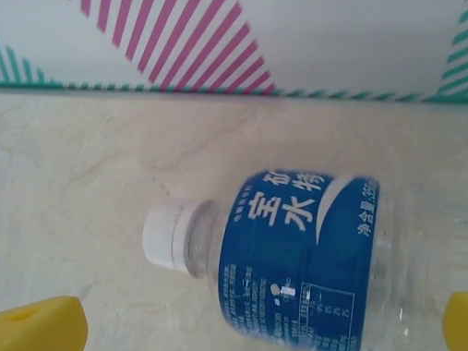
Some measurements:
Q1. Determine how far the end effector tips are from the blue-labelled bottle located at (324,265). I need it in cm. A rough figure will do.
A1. 2 centimetres.

